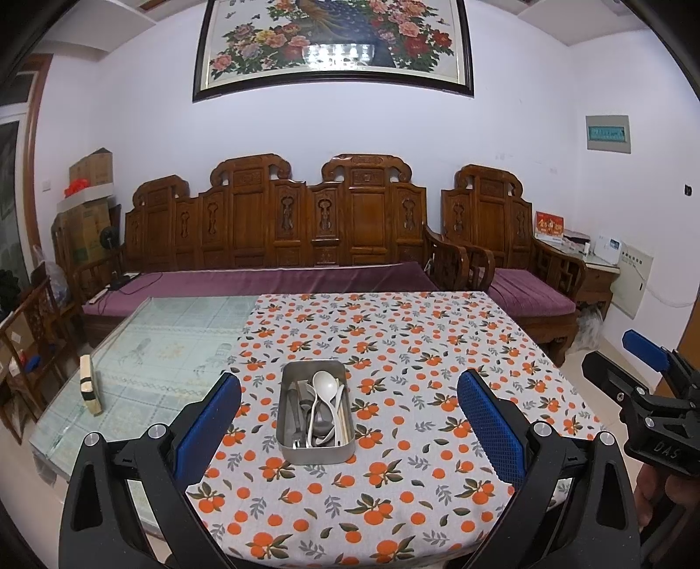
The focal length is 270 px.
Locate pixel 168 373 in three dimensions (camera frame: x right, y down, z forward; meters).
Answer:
(-0.449, 0.187, 0.538)

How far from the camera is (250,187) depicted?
1.43 meters

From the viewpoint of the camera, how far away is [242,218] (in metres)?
1.47

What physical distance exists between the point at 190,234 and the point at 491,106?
2145mm

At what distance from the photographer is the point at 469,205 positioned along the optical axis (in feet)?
4.87

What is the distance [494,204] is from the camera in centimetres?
147.7

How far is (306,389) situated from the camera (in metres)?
0.52

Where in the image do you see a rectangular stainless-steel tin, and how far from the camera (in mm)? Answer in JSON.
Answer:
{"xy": [316, 412], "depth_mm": 464}

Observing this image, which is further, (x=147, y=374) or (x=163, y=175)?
(x=163, y=175)

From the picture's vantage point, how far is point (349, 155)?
1.40m

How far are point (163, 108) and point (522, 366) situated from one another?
2.36m

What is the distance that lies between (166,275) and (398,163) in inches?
62.48

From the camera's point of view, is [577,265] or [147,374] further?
[577,265]

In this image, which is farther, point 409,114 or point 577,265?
point 409,114

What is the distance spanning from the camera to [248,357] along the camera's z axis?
0.61 m

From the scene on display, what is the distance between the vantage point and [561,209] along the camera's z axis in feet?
4.79

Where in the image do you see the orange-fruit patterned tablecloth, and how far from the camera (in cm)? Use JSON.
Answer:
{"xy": [416, 350], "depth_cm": 64.6}

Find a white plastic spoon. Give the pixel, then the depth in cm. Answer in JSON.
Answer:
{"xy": [323, 388], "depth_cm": 49.6}

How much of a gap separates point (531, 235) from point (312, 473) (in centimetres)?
187.5

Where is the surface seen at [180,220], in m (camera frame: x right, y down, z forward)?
(-1.106, -0.505, 1.453)

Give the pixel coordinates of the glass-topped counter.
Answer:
[175,333]
